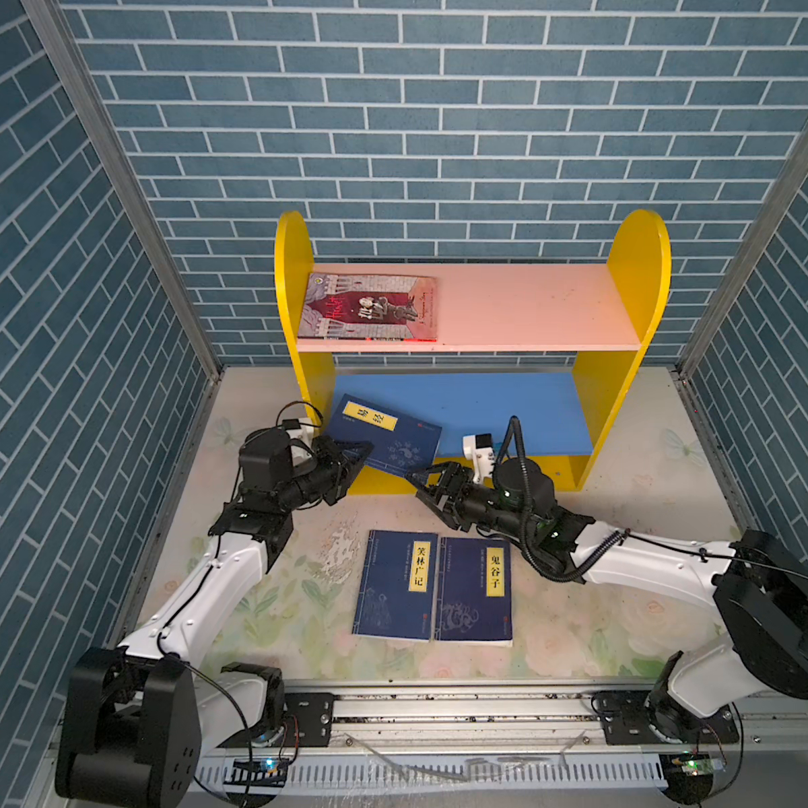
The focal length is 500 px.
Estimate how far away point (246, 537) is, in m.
0.59
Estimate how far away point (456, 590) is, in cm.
88.1
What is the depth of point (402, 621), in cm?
82.9
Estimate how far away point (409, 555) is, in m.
0.91
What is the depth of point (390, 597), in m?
0.86
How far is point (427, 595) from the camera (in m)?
0.86
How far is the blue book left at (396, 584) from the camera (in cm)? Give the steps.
Real size ≈ 14.3 cm
Edge pixels: (356, 580), (436, 587)
Size in pixels = √((436 − 356)² + (587 − 580)²) = 80 px
Depth = focal length × real size ÷ size in pixels = 500 × 14.3 ÷ 80 = 89.4 cm
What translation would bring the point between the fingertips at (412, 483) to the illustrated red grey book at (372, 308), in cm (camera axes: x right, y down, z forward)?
-5.8, -26.8, -4.5
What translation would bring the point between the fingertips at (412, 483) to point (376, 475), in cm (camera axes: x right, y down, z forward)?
-5.8, -1.2, 0.9
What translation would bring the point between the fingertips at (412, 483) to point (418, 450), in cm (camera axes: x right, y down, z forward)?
0.8, -4.7, 5.5
